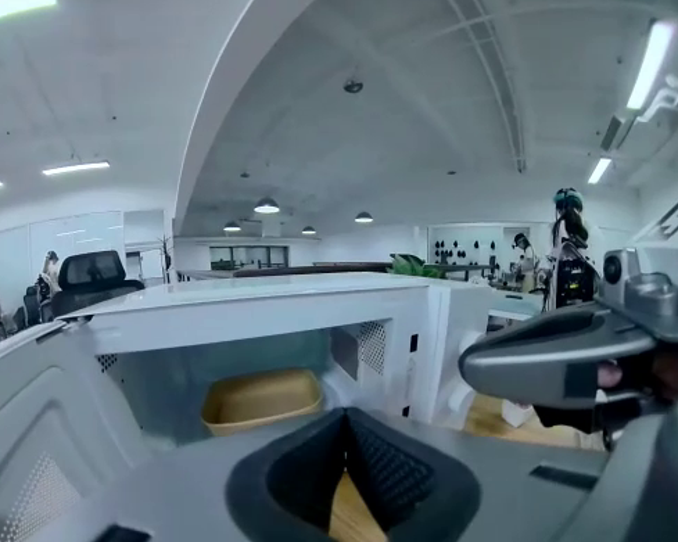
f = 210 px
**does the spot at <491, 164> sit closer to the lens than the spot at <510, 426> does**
No.

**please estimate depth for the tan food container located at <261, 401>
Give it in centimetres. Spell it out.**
Twenty-eight centimetres.

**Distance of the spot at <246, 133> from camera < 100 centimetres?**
No.

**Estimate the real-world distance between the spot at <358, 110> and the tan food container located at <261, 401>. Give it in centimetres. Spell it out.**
Three hundred ninety-six centimetres.

